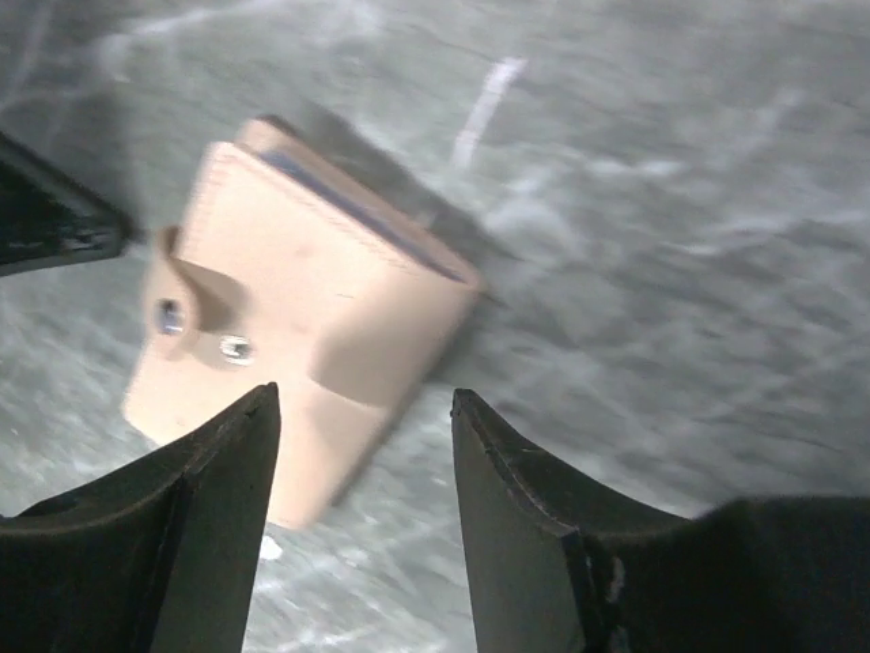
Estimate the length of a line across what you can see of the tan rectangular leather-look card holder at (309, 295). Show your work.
Physical span ≈ 8.6 cm
Opposite edges: (155, 240), (399, 410)
Span in the image = √((399 − 155)² + (410 − 240)²) = 297 px
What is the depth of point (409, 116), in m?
0.149
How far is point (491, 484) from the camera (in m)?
0.091
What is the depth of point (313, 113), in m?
0.160
